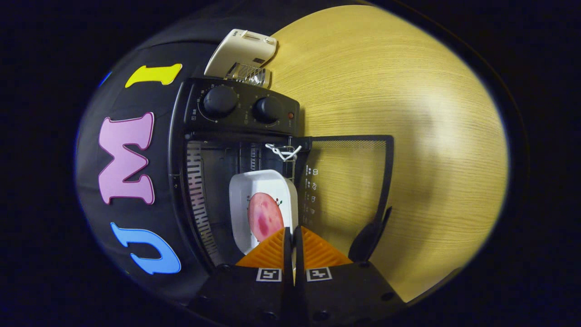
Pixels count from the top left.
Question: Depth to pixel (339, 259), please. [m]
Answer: It's roughly 0.083 metres from the lens.

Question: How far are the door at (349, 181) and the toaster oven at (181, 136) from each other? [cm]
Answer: About 20.3 centimetres apart.

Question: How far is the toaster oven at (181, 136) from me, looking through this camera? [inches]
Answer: It's about 4.3 inches away.

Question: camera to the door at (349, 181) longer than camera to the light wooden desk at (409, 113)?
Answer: yep

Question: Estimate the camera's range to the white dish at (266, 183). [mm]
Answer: Maybe 198 millimetres.

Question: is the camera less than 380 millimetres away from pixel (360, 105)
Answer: yep

